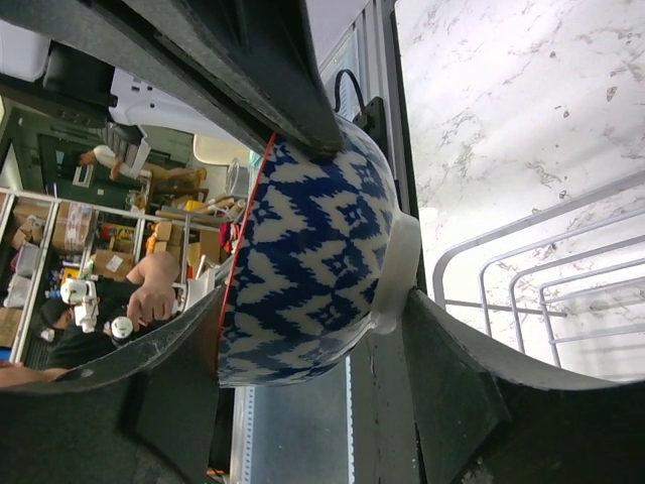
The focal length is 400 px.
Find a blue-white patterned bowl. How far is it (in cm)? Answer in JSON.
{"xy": [326, 261], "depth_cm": 11.1}
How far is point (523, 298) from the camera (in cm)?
33.6
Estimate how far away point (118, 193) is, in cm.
437.0
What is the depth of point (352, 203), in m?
0.116
